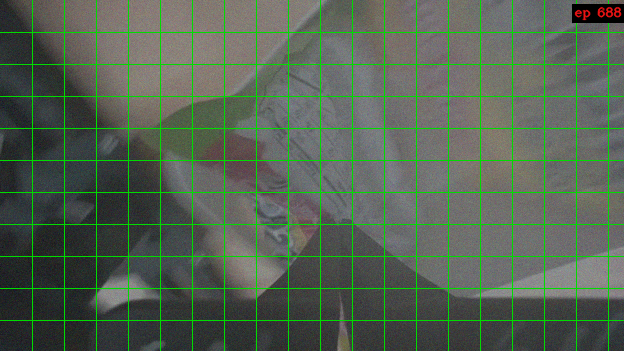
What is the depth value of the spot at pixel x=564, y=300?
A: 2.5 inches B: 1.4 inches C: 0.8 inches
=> B
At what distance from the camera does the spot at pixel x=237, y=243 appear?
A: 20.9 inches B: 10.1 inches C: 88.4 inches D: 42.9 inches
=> B
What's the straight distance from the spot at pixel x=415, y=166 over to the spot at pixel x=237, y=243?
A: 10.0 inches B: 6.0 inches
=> B
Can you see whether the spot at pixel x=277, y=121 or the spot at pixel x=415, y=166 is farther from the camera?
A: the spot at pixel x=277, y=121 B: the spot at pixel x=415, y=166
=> B
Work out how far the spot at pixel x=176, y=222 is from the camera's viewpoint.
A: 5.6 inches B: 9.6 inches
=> B
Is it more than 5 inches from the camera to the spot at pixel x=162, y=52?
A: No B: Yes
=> B
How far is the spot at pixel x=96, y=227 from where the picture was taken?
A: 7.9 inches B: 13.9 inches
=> A
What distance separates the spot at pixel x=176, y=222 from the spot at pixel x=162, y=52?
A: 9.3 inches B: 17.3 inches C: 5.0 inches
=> C
